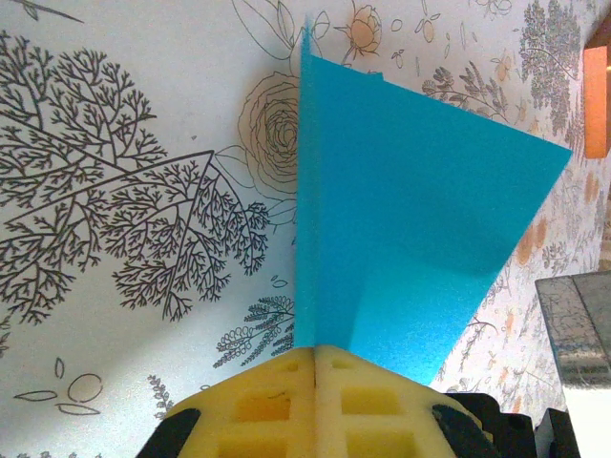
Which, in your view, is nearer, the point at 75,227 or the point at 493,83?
the point at 75,227

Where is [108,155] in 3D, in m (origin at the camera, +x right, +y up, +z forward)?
(-0.047, 0.018, 0.087)

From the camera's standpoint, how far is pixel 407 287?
0.135 meters

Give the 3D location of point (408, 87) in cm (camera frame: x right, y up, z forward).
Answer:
(4.4, 6.3, 16.5)

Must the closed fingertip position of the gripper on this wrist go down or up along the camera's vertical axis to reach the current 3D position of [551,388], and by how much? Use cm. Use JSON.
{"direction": "down", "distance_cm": 15.5}

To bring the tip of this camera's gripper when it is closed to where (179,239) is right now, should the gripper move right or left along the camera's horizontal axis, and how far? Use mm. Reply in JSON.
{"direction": "left", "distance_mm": 37}

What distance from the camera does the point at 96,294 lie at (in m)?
0.089

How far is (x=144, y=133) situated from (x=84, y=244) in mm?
30

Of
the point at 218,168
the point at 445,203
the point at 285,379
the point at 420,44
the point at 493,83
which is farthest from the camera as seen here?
the point at 493,83

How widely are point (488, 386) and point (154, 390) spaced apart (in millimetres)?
269

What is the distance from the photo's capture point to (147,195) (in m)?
0.094

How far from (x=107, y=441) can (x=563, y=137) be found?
40.7cm

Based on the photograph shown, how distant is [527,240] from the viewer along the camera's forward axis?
305 millimetres

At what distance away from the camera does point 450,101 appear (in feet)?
0.627

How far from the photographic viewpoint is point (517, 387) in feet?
1.116

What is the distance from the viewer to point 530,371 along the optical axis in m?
0.365

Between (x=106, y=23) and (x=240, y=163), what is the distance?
0.152 feet

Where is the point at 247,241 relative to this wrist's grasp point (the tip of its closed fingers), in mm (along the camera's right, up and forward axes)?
(-21, 30, 23)

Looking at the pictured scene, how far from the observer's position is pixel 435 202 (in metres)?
0.129

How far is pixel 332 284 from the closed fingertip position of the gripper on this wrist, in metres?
0.036

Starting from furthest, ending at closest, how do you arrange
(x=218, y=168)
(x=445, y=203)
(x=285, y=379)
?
(x=445, y=203) > (x=218, y=168) > (x=285, y=379)

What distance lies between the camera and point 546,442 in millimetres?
128

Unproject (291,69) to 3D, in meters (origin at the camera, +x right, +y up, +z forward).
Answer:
(-0.006, 0.052, 0.120)

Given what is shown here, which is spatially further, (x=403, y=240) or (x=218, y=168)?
(x=403, y=240)

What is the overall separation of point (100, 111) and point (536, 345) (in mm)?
419

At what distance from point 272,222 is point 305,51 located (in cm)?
5.8

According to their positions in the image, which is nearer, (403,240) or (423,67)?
(403,240)
